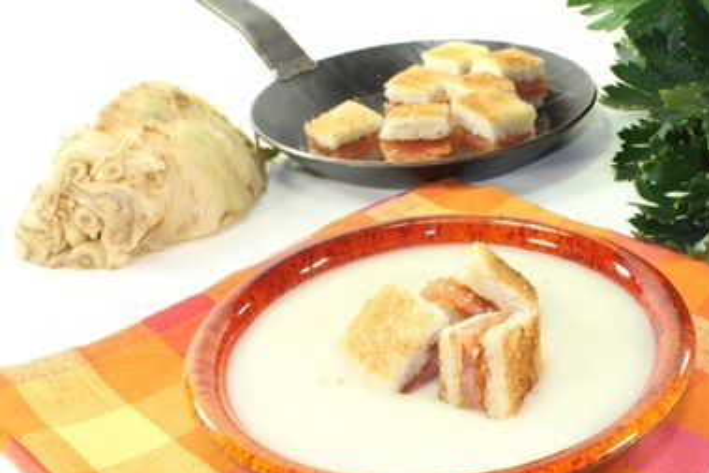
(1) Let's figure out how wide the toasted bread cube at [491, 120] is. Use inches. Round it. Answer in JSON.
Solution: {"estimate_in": 1}
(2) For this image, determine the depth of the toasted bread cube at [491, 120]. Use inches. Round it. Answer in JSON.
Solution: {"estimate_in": 34}
